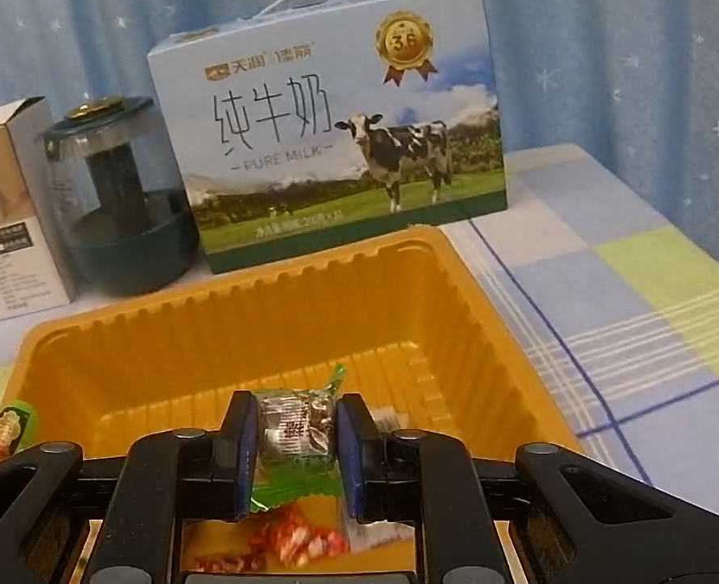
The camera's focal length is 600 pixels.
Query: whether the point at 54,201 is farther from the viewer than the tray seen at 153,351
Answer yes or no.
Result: yes
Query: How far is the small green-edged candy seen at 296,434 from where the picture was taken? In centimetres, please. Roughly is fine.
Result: 13cm
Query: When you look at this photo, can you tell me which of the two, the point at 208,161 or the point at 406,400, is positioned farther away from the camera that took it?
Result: the point at 208,161
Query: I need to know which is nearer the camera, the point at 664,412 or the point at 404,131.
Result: the point at 664,412
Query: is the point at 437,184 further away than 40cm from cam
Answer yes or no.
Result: yes
